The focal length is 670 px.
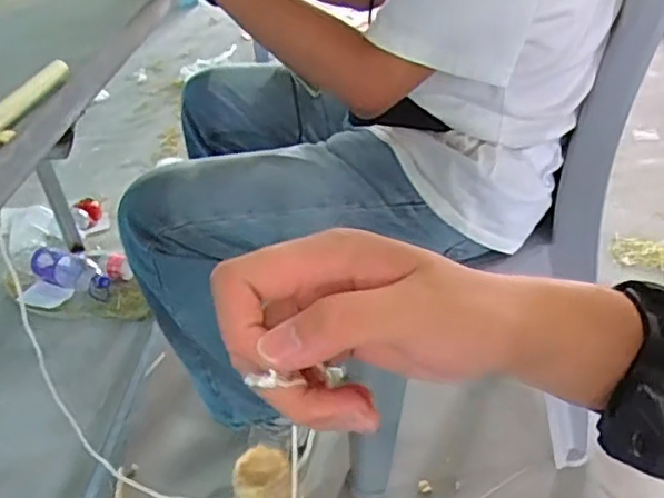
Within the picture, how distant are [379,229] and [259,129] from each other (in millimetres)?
350

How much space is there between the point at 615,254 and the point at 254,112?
987 millimetres

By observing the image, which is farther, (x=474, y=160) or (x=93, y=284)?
(x=93, y=284)

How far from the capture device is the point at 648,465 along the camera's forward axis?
27.0cm

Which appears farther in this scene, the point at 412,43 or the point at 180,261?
the point at 180,261

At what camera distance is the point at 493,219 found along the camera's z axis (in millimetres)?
863

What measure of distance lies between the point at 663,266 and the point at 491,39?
1092mm

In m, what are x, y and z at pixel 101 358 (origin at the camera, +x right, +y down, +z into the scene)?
(-0.522, 0.248, 1.511)

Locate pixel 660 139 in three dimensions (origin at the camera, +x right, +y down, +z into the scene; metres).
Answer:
(1.012, -0.338, 2.053)

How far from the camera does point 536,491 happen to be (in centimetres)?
104.5

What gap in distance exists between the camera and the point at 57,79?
1.694 feet

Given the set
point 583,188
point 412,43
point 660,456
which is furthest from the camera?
point 583,188

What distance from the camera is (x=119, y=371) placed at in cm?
146.6

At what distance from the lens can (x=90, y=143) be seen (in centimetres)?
245.7

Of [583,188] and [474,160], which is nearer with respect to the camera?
[474,160]

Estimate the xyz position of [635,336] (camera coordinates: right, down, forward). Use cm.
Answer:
(13.6, 3.9, 29.8)

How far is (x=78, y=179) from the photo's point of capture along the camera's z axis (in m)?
2.127

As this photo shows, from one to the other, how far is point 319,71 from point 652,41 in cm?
39.7

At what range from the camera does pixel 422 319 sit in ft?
0.794

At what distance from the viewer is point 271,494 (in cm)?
27.6

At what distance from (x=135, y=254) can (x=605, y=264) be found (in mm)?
1180

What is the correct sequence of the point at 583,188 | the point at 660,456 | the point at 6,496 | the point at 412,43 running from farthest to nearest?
the point at 6,496 > the point at 583,188 > the point at 412,43 > the point at 660,456

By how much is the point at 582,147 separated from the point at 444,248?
221 mm
